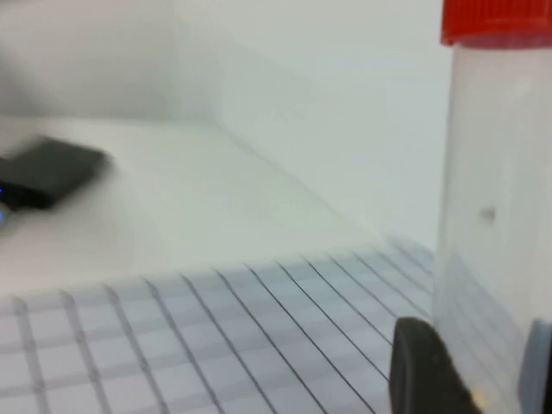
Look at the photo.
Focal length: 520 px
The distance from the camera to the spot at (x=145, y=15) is 109 cm.
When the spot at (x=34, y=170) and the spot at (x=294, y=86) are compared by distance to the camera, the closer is the spot at (x=34, y=170).
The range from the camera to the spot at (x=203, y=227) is 70 cm.
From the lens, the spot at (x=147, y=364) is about 45 cm away.
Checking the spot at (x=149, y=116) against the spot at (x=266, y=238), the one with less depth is the spot at (x=266, y=238).
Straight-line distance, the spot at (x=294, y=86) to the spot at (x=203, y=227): 31 cm.
